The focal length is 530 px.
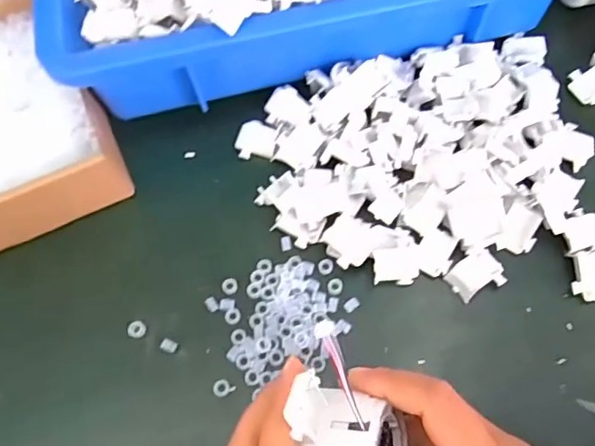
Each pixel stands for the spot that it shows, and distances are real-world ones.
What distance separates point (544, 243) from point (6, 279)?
1.163 feet

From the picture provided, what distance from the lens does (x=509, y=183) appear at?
0.343 meters

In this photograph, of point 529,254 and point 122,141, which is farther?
point 122,141

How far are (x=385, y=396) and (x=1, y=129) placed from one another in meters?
0.308

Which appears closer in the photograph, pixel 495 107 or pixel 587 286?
pixel 587 286

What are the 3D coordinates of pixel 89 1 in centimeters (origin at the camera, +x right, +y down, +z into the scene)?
(-13.4, -14.4, 34.9)

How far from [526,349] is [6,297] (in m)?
0.334

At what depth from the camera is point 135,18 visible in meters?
0.353

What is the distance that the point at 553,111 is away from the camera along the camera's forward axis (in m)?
0.379

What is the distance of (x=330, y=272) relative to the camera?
345 millimetres

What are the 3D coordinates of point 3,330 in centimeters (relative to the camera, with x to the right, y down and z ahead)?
(-18.5, 6.8, 35.1)

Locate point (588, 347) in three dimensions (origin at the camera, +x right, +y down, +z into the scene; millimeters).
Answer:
(180, 77, 316)

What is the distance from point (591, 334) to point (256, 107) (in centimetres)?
27.3

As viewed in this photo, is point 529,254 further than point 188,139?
No

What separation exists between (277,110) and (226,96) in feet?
0.124

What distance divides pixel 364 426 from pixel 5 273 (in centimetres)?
26.6

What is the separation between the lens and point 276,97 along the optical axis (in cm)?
38.8

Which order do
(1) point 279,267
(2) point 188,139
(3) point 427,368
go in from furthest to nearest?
(2) point 188,139 > (1) point 279,267 > (3) point 427,368

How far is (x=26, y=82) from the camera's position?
0.384 meters

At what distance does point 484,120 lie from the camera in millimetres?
362

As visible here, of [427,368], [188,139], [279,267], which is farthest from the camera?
[188,139]

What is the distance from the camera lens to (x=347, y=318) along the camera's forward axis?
1.089ft

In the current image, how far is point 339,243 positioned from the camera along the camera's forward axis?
0.351 m
